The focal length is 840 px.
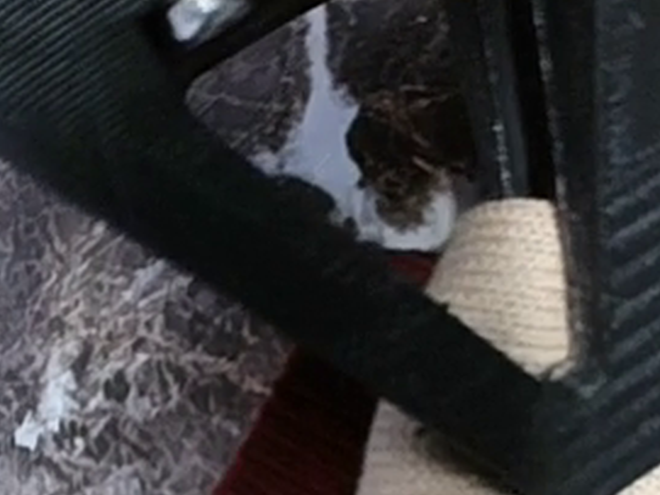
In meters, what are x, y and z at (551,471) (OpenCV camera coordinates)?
(0.021, 0.021, 0.076)

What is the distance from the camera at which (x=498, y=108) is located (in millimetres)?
88

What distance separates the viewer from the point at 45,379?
149mm

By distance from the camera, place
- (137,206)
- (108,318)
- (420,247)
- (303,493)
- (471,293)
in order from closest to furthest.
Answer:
(137,206)
(471,293)
(303,493)
(420,247)
(108,318)

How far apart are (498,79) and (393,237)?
0.152 ft

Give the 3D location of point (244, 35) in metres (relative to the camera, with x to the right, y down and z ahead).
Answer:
(-0.006, -0.015, 0.058)

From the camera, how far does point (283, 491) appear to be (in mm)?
106

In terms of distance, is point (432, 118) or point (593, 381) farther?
point (432, 118)

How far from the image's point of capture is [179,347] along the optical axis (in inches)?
5.47

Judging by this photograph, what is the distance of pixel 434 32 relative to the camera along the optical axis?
137mm

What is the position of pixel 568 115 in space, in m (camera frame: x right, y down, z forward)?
(0.021, -0.012, 0.072)

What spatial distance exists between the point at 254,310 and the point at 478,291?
26mm

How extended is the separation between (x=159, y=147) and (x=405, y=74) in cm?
8.6

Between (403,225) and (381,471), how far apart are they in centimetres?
5.2

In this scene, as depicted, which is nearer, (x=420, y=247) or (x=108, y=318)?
(x=420, y=247)

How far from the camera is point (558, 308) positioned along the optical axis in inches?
3.10

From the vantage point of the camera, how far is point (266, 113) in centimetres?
14.6

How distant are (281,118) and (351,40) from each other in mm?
18

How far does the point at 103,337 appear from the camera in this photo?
0.15 m

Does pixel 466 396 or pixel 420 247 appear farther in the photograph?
pixel 420 247

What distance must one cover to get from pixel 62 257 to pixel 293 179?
0.05 m

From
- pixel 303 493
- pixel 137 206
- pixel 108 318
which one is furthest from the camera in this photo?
pixel 108 318

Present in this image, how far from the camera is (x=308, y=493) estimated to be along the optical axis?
106 mm
